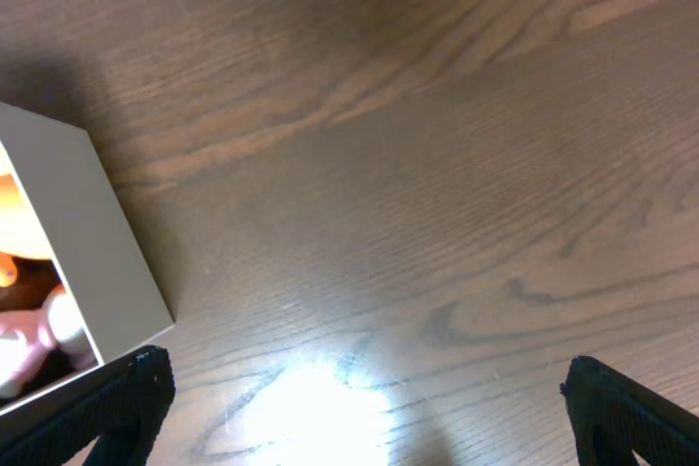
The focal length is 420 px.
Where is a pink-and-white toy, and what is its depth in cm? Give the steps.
Location: (8, 342)
Edges: (7, 312), (34, 376)
Span in the image = sqrt((34 - 7)**2 + (376 - 312)**2) = 69 px
Actual span ~ 4.9 cm
Depth = focal length * actual span / span in the image = 420 * 4.9 / 69 = 29.8 cm
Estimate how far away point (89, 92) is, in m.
0.36
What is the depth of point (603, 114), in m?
0.36
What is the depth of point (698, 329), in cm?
36.9
